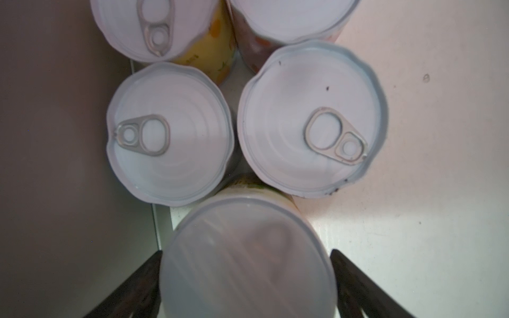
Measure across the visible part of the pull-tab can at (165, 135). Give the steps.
Physical size ~ 7.4 cm
Edge pixels: (109, 161), (228, 108)
Apparent size = sqrt((228 - 109)**2 + (161 - 108)**2) = 130 px
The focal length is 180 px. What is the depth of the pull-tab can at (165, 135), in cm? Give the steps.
Distance = focal length * physical size / apparent size = 180 * 7.4 / 130 = 10.2 cm
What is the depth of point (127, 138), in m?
0.103
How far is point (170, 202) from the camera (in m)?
0.103
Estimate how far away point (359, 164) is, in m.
0.090
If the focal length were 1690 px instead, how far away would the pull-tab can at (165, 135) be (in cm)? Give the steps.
Distance = focal length * physical size / apparent size = 1690 * 7.4 / 130 = 96.2 cm
